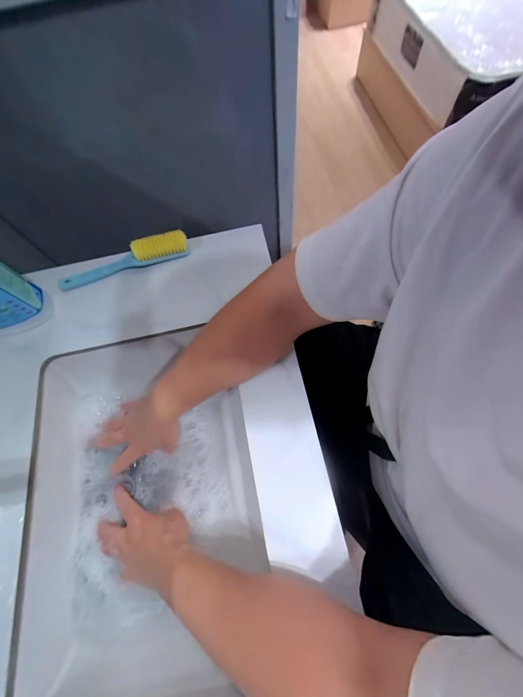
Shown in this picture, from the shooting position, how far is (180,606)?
29.9cm

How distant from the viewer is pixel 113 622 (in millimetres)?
369

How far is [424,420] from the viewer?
11.45 inches

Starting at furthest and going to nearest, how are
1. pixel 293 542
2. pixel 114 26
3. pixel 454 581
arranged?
pixel 114 26, pixel 293 542, pixel 454 581

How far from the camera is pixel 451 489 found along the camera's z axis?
0.261 m

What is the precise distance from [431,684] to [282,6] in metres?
0.668

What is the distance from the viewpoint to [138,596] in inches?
15.21

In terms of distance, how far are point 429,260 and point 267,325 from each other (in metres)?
0.173

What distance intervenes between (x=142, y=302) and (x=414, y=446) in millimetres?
435

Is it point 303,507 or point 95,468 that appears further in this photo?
point 95,468

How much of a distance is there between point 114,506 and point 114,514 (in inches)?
0.45

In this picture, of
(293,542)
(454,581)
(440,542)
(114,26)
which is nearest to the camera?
(454,581)

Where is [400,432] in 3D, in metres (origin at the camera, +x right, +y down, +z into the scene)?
(0.171, 0.103, 0.340)

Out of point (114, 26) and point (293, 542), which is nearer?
point (293, 542)

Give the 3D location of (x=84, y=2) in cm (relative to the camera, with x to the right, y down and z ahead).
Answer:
(-21.5, -42.1, 33.7)

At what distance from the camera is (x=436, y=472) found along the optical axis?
0.283 meters

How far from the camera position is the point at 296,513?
13.38 inches

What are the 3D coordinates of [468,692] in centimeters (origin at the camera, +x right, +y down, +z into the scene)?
(12.7, 21.2, 17.1)

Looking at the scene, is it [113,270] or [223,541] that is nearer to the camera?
[223,541]

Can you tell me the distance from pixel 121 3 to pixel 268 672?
71.3 centimetres

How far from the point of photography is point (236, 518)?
0.413 meters

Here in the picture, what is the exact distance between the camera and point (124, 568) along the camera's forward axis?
1.271 ft

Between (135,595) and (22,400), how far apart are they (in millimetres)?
324
